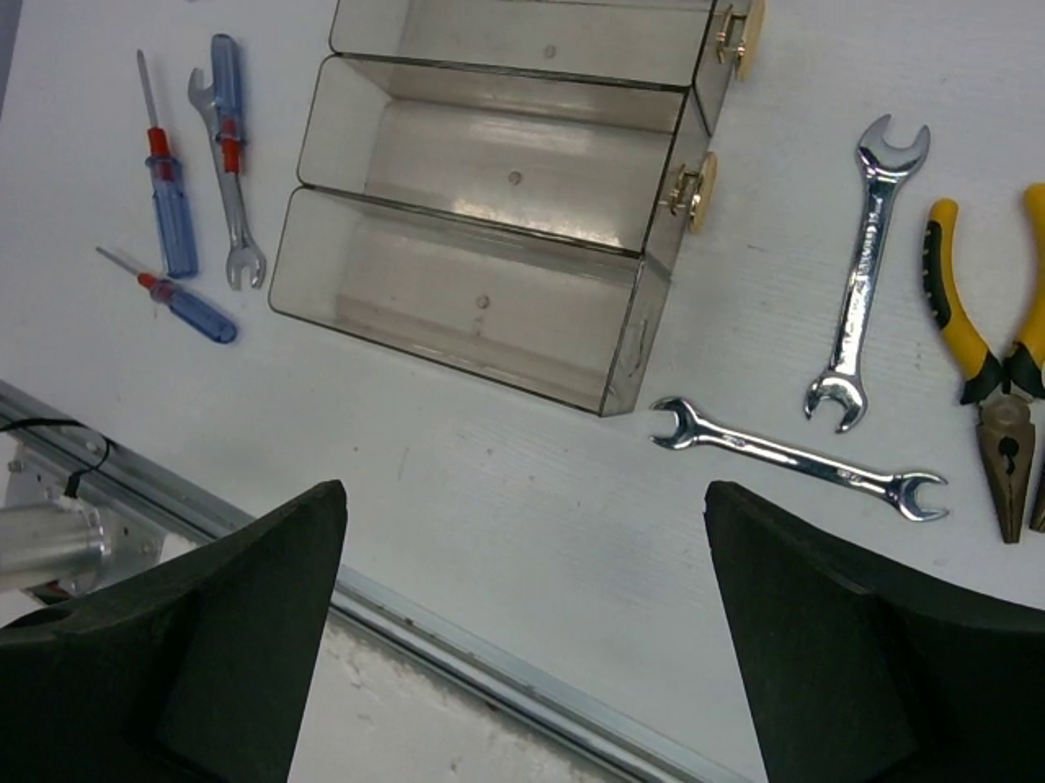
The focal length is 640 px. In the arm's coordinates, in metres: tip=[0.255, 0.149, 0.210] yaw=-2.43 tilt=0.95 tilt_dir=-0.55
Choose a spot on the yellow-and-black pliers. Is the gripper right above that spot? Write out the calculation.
Yellow-and-black pliers: at (988, 376)
Where the gripper would land: (685, 453)
Offset right in the picture: about 0.140 m
Offset up in the picture: about 0.037 m
Picture right, in the arm's axes = (cos(yaw), sin(yaw)) = (cos(-2.43), sin(-2.43)) = (-0.757, -0.653)
Picture up, in the arm's axes = (-sin(yaw), cos(yaw)) = (0.653, -0.757)
Move = offset right * picture right + offset up * picture up = 0.140 * (-0.757, -0.653) + 0.037 * (0.653, -0.757) = (-0.082, -0.119) m
New position = tip + move = (0.255, 0.149) + (-0.082, -0.119) = (0.173, 0.030) m
Length of the move = sqrt((-0.082)^2 + (-0.119)^2) = 0.145 m
Lined up (within 0.02 m)? 0.145 >= 0.02, so no
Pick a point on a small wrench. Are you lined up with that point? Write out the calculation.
Small wrench: at (229, 181)
Where the gripper would land: (685, 453)
Offset right in the picture: about -0.330 m
Offset up in the picture: about 0.202 m
Picture right, in the arm's axes = (cos(yaw), sin(yaw)) = (cos(-2.43), sin(-2.43)) = (-0.757, -0.653)
Picture up, in the arm's axes = (-sin(yaw), cos(yaw)) = (0.653, -0.757)
Move = offset right * picture right + offset up * picture up = -0.330 * (-0.757, -0.653) + 0.202 * (0.653, -0.757) = (0.382, 0.063) m
New position = tip + move = (0.255, 0.149) + (0.382, 0.063) = (0.637, 0.212) m
Length of the move = sqrt(0.382^2 + 0.063^2) = 0.387 m
Lined up (within 0.02 m)? 0.387 >= 0.02, so no
